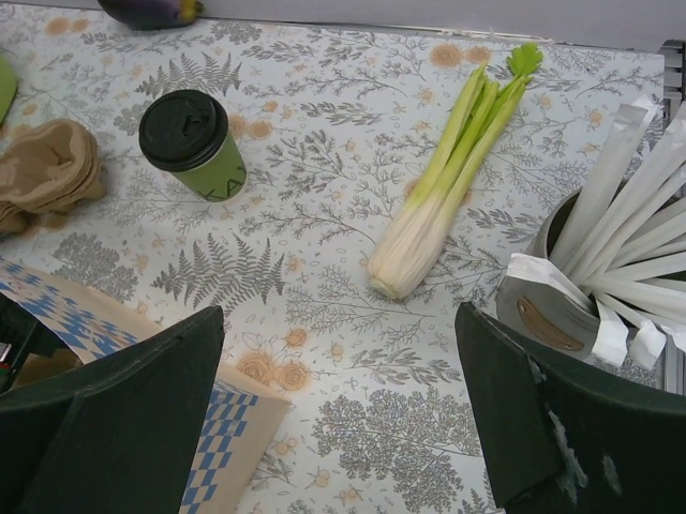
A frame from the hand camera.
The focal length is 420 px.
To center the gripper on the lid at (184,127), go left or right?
Left
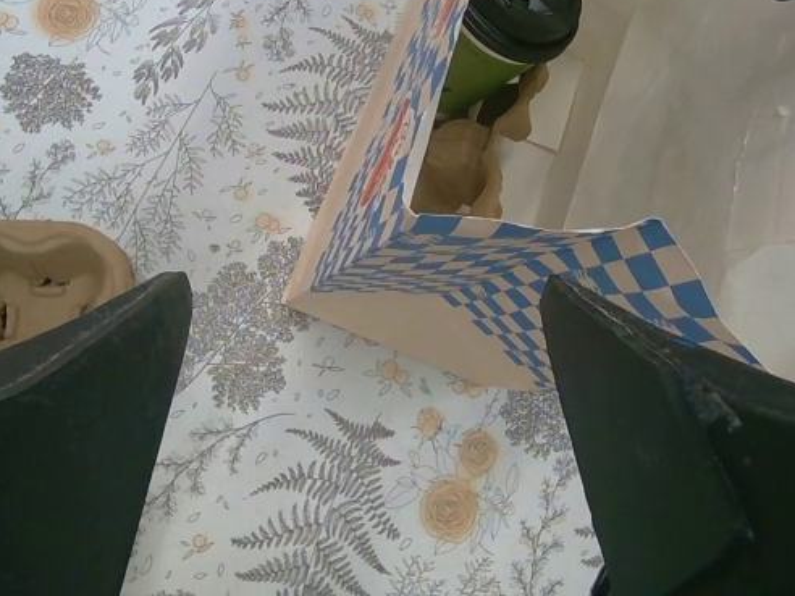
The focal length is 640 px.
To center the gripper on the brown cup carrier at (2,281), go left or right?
Left
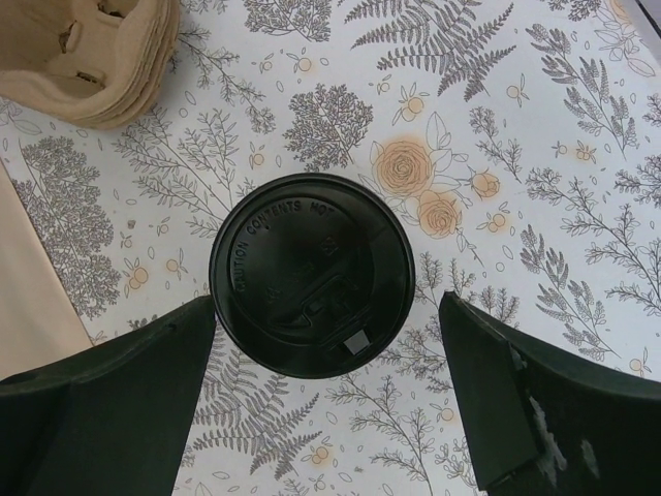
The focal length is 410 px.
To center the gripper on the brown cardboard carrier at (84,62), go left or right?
Left
